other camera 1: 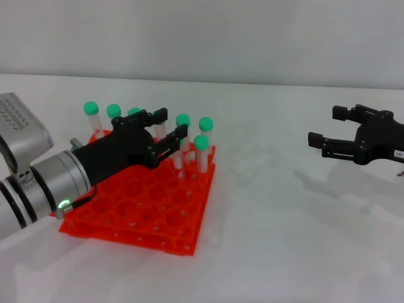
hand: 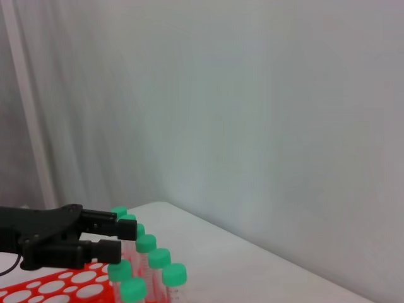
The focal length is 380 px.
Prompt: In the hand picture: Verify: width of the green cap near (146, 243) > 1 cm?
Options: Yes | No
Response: Yes

